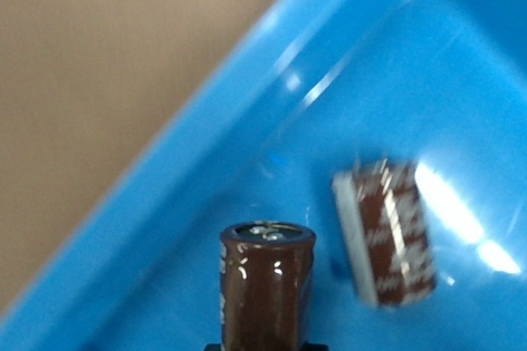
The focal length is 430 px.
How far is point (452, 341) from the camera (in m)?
0.18
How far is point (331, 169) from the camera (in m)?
0.16
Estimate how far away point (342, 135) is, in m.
0.16
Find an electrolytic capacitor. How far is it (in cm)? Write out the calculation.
Pixel: (267, 323)
Endpoints: (221, 324), (304, 324)
Size in pixels = 304 - 221 = 83 px
True size ≈ 2.4 cm
Depth = focal length * true size / size in pixels = 430 * 2.4 / 83 = 12.4 cm
